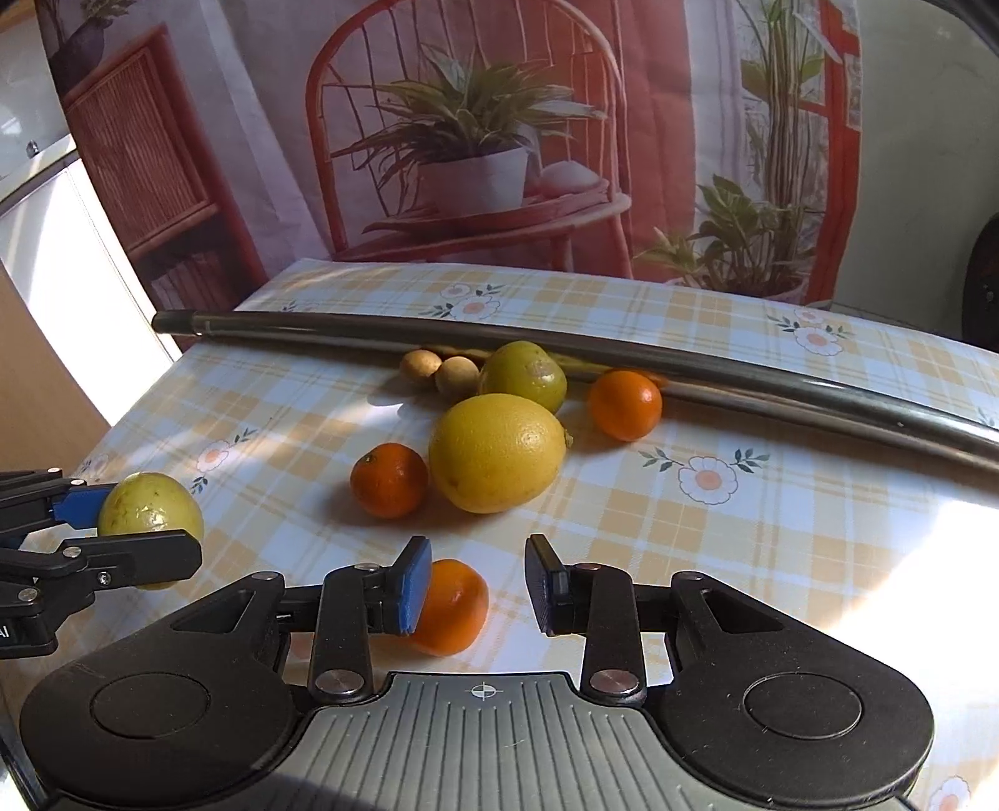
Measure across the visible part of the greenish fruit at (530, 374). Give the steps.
True size ≈ 4.5 cm
Edges: (485, 363), (567, 384)
Size in pixels = sqrt((567 - 485)^2 + (384 - 363)^2) = 85 px
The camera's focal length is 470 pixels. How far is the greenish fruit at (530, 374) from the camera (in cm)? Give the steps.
Depth = focal length * true size / size in pixels = 470 * 4.5 / 85 = 24.9 cm
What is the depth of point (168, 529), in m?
0.144
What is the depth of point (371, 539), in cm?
23.0
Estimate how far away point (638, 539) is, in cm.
20.1
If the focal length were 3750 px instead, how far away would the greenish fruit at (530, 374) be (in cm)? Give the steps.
Depth = focal length * true size / size in pixels = 3750 * 4.5 / 85 = 198.5 cm
